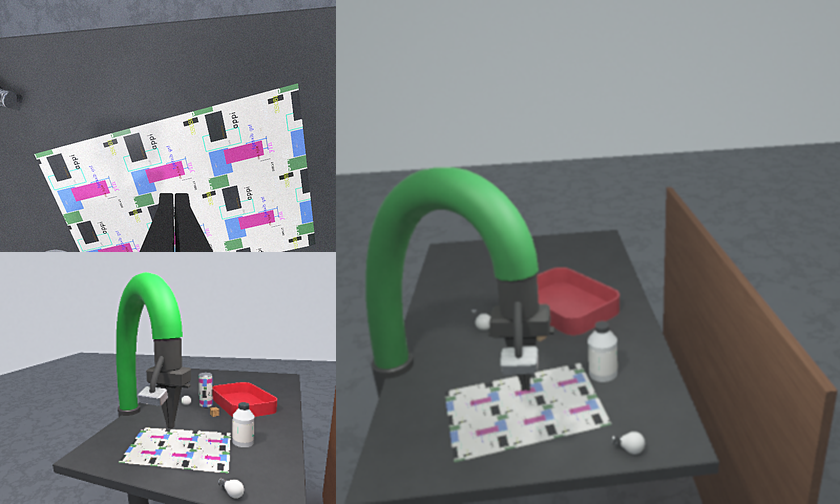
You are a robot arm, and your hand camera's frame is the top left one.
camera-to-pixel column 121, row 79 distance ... 0.19 m
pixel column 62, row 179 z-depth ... 0.22 m
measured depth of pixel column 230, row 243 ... 0.24 m
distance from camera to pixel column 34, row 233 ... 0.24 m
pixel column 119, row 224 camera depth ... 0.24 m
